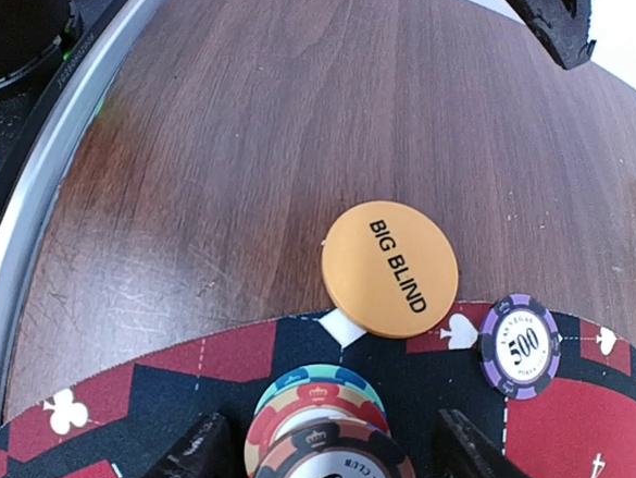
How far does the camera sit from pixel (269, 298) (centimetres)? 11.4
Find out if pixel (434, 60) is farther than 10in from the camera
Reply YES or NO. NO
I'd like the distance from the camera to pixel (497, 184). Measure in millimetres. 150
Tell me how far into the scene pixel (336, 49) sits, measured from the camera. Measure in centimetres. 16.2
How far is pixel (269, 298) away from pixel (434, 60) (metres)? 0.149
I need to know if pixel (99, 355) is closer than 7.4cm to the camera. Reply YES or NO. NO
